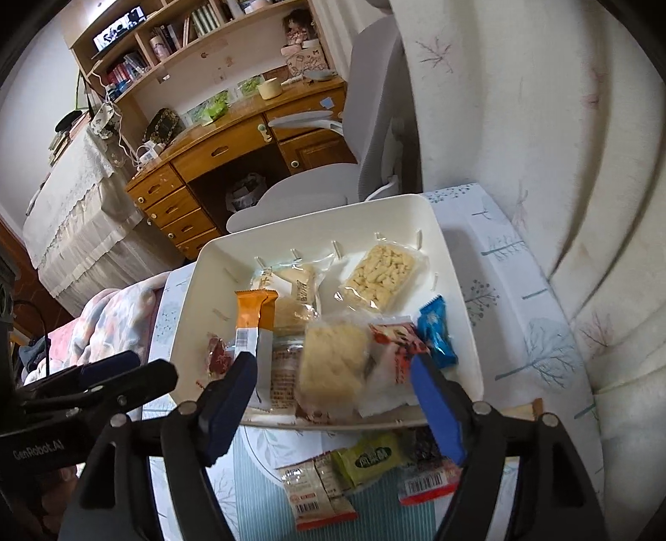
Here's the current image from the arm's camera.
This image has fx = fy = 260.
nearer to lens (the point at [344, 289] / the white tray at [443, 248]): the white tray at [443, 248]
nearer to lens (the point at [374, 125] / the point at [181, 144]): the point at [374, 125]
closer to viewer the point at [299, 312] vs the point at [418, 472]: the point at [418, 472]
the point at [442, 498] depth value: 152 mm
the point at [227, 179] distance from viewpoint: 1465 mm
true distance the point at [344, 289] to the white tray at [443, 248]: 127 mm
